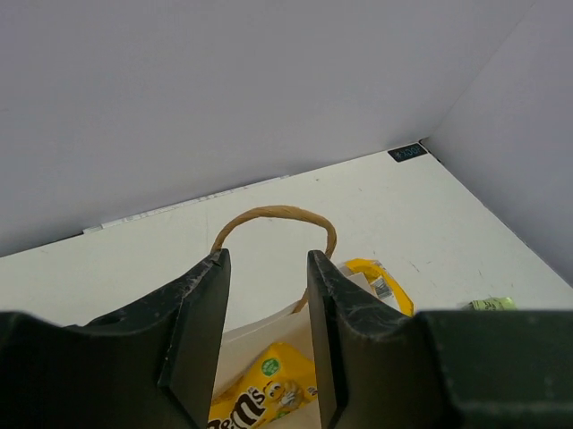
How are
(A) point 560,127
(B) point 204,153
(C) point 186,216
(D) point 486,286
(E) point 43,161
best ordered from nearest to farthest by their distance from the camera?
1. (E) point 43,161
2. (B) point 204,153
3. (C) point 186,216
4. (D) point 486,286
5. (A) point 560,127

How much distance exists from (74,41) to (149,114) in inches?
3.84

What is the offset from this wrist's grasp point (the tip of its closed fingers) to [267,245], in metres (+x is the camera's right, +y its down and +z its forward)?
(-0.012, 0.021, 0.338)

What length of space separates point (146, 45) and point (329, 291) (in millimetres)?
297

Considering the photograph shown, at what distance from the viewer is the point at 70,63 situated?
281 mm

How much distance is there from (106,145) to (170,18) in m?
0.143

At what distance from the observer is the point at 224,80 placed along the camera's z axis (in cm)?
37.7

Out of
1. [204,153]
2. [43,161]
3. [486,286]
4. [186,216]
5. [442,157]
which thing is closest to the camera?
[43,161]

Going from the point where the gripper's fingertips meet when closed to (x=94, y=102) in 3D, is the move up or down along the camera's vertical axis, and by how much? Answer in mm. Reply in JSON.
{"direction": "up", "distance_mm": 122}

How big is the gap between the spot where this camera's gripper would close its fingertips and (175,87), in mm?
269

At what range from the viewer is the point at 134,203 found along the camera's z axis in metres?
0.449

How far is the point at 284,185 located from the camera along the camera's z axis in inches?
22.43

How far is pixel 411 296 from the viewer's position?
19.86 inches

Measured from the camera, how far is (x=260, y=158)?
0.521m

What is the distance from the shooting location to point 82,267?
1.296ft

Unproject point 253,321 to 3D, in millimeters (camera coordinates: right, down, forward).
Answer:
(-30, 122, 414)

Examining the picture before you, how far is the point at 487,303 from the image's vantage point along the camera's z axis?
20.57 inches

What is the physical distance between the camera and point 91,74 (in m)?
0.296

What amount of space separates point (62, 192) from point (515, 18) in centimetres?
75.4

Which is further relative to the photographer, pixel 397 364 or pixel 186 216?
pixel 186 216

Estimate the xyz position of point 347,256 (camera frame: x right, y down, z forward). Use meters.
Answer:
(0.100, 0.056, 0.516)

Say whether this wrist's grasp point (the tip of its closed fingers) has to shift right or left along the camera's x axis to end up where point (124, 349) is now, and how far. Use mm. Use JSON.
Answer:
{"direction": "left", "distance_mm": 18}

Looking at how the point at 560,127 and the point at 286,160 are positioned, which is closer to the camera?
the point at 286,160

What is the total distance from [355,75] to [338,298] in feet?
1.530

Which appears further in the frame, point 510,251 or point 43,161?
point 510,251

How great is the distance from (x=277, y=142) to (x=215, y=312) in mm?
417

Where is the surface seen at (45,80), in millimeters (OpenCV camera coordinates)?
(-189, -111, 280)
